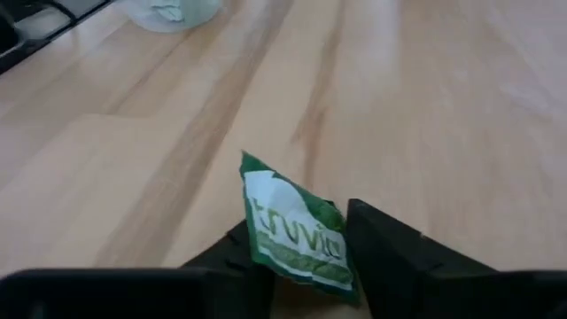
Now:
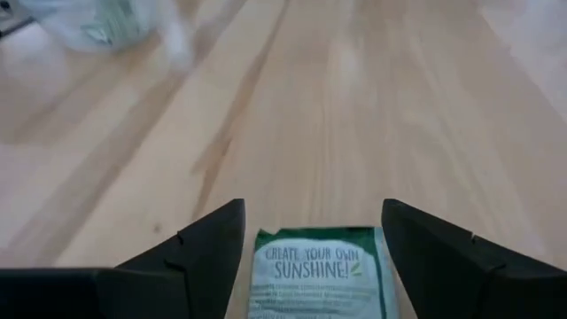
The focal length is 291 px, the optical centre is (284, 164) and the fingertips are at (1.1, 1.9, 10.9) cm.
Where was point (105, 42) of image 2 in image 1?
[178, 21]
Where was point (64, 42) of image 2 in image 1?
[137, 22]
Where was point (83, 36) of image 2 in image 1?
[155, 16]
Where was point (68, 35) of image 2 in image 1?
[141, 15]
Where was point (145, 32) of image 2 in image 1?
[215, 10]
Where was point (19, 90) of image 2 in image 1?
[100, 71]
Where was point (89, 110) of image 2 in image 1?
[170, 86]
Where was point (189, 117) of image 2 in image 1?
[275, 90]
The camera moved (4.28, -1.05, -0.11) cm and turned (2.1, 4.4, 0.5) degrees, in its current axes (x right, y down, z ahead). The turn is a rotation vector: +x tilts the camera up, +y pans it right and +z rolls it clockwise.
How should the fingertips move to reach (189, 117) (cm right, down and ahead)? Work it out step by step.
Same point in image 1: (275, 90)
Lens distortion: small
Corrected for the turn = (275, 90) rotated by (-2.1, -4.4, -0.5) degrees = (252, 101)
Shift in x = 252 - 189 = 63 px
Pixels from centre = 252 - 284 = -32 px
Depth = (focal length * move right - pixels from centre * move ahead) / shift = (291 * 4.28 - (-32) * (-0.11)) / 63 = (1245.48 - 3.52) / 63 = 1241.96 / 63 = 19.7 cm
Right of the camera = (x - centre x) * depth / focal length = (189 - 284) * 19.7 / 291 = -6.4 cm
Down from the camera = (y - centre y) * depth / focal length = (117 - 164) * 19.7 / 291 = -3.2 cm
From the fingertips = (right, down, depth) - fingertips = (-6.4, -3.2, 19.7) - (1.1, 1.9, 10.9) = (-7.5, -5.1, 8.8) cm
Would closing now pinch that exact spot? no
